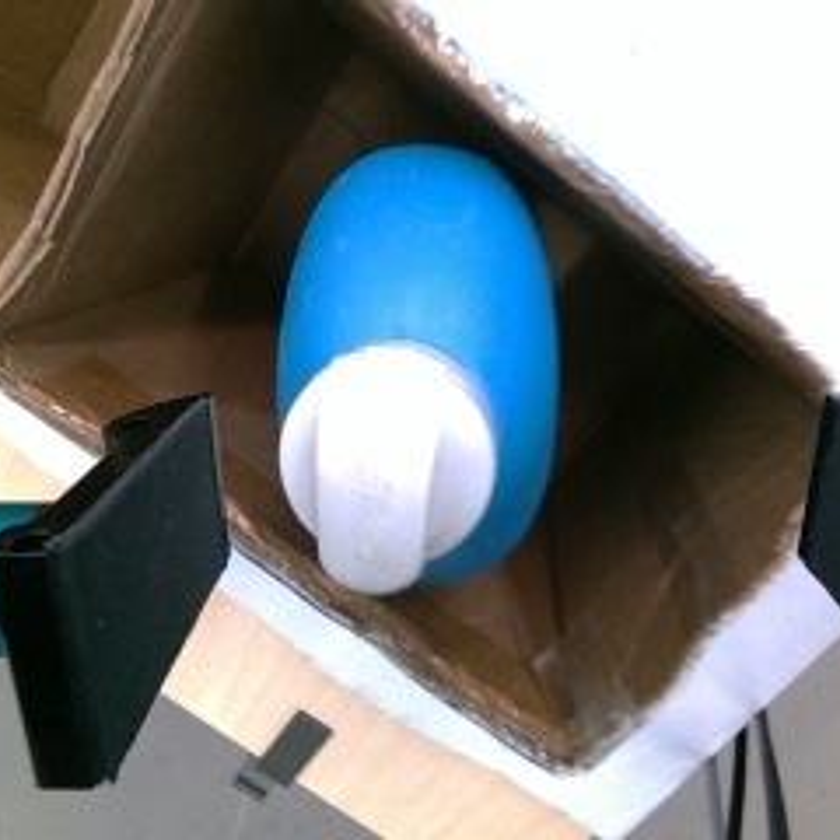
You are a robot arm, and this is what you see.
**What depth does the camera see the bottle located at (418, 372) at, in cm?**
Around 10.8 centimeters.

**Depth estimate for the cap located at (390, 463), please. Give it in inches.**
Its depth is about 4.2 inches.

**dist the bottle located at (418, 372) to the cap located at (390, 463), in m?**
Straight line: 0.014 meters.

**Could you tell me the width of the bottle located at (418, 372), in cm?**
The bottle located at (418, 372): about 5.0 centimeters.

